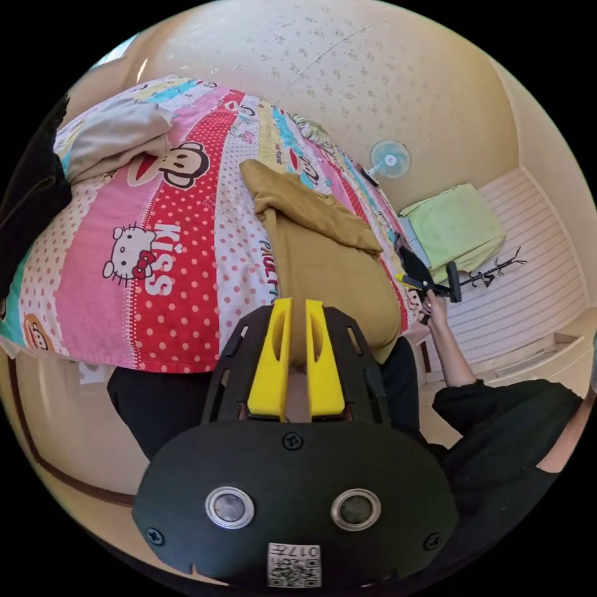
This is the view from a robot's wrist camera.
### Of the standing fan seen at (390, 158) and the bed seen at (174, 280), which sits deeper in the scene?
It would be the standing fan.

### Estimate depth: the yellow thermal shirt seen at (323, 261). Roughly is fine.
Maybe 37 centimetres.

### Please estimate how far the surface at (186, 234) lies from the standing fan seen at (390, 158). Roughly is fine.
Just about 168 centimetres.

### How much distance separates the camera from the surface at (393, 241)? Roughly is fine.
Estimated at 88 centimetres.

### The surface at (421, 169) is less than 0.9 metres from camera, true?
no

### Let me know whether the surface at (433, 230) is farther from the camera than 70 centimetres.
yes

